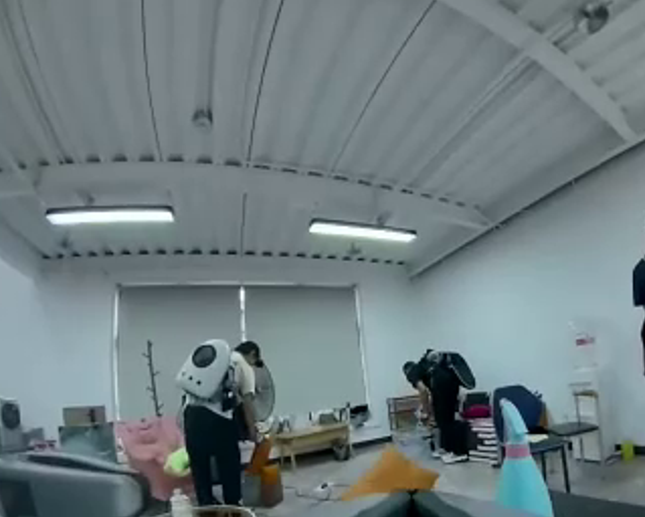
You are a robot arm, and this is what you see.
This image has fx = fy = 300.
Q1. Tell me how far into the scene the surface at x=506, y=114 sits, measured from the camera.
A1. 2.13 m.

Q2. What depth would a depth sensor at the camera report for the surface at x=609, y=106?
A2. 1.67 m.

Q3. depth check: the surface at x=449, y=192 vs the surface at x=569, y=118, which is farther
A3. The surface at x=449, y=192.

